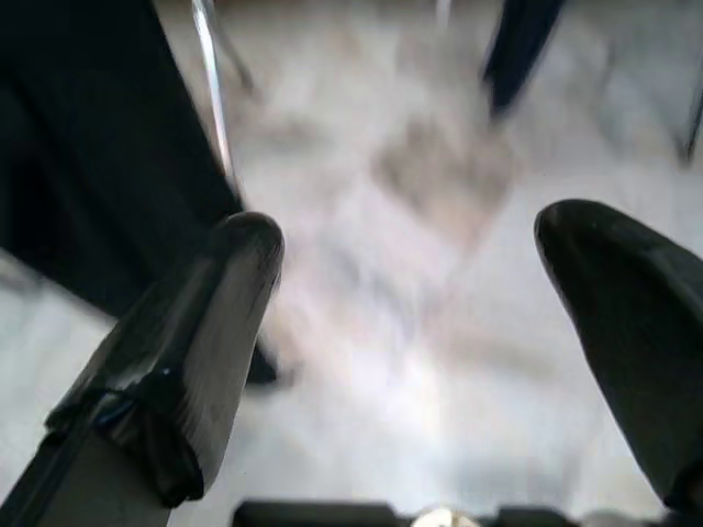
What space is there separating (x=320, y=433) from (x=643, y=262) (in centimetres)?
71.1

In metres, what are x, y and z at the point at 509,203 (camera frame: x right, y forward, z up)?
(0.333, 0.946, 0.116)

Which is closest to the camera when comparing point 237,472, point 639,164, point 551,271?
point 551,271

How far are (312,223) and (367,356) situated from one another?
1.007 feet

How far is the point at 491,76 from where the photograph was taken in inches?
36.74

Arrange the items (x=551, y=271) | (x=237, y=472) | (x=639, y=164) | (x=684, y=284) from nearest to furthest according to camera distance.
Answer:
(x=684, y=284)
(x=551, y=271)
(x=237, y=472)
(x=639, y=164)

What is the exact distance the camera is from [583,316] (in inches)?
3.39

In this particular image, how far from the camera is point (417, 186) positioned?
97.7 centimetres

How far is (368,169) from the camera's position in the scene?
100.6 cm

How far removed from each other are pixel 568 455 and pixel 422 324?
0.307 meters

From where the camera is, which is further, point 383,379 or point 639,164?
point 639,164

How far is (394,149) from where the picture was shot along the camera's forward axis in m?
1.042

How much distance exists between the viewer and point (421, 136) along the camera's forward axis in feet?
3.505

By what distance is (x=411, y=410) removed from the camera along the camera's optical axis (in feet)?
2.393

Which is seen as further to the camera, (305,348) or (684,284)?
(305,348)

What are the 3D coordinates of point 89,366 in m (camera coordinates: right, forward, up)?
(-0.039, 0.064, -0.016)

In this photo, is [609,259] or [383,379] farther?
[383,379]

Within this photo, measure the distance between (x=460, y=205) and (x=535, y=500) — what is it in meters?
0.559

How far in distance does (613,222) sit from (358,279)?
0.777 metres

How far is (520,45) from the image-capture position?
846 millimetres

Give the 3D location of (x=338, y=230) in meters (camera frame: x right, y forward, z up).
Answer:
(-0.033, 0.915, 0.057)

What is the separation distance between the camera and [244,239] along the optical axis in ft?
0.272

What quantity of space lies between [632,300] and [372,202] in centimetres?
89.1
